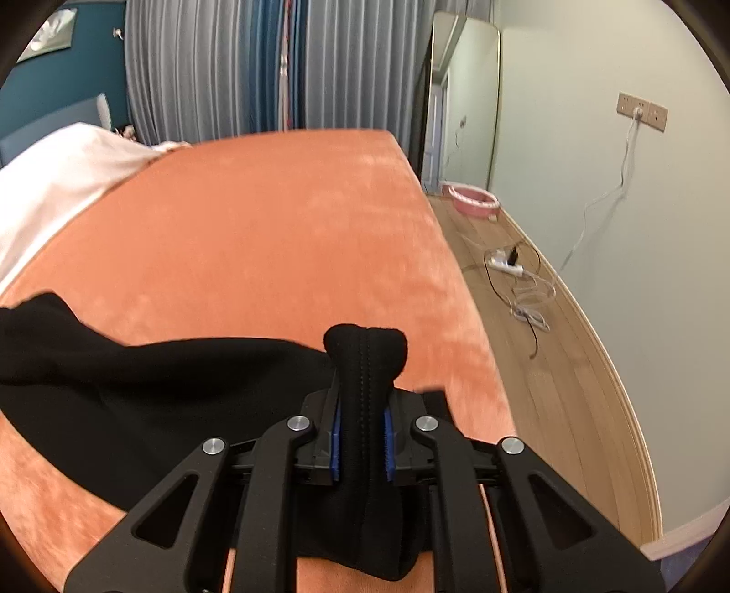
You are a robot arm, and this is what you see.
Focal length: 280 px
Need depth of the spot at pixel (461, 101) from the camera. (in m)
roughly 1.83 metres

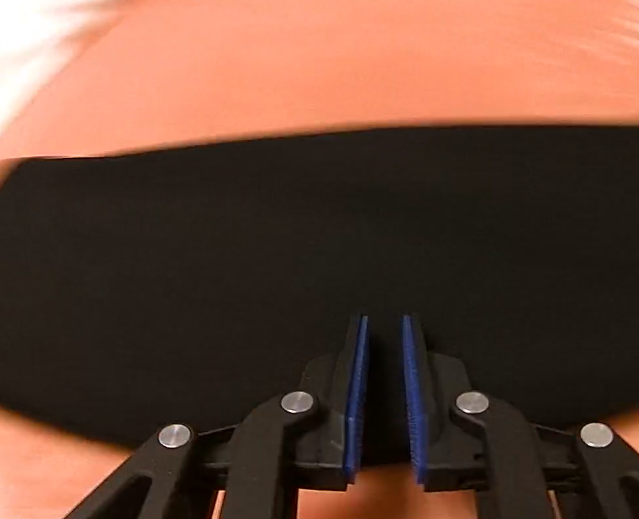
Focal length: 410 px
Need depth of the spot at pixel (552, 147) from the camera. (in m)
roughly 0.16 metres

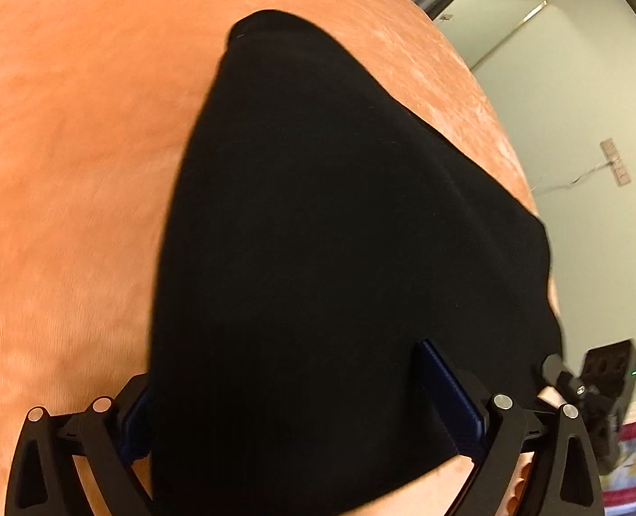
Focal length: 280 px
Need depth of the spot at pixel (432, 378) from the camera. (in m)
roughly 0.10 metres

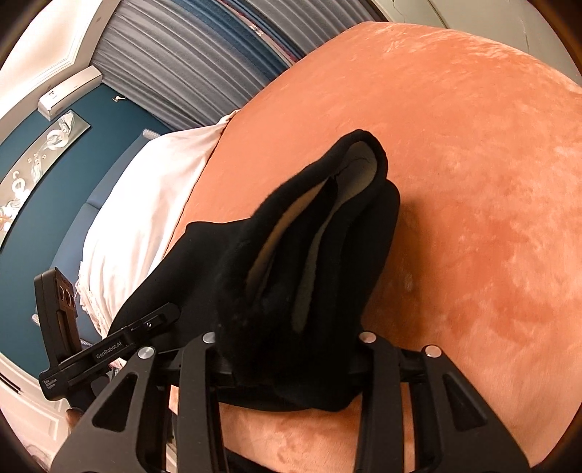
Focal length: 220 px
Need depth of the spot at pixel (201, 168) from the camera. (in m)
roughly 1.05 metres

